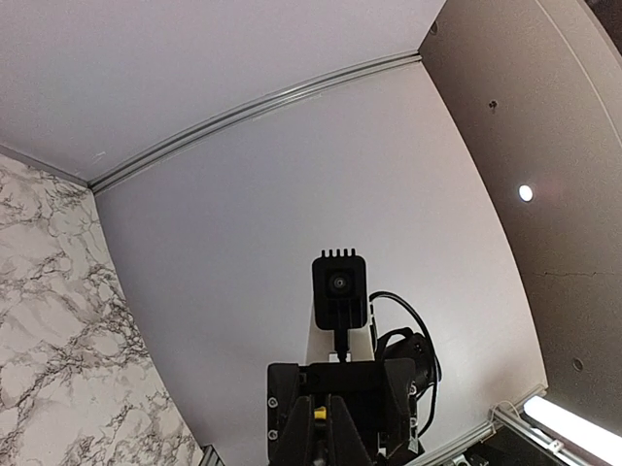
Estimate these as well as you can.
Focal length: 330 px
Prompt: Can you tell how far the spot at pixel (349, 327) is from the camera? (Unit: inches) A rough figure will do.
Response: 9 inches

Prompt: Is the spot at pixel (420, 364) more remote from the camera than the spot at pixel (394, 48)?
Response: no

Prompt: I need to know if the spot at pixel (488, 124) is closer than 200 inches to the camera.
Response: yes

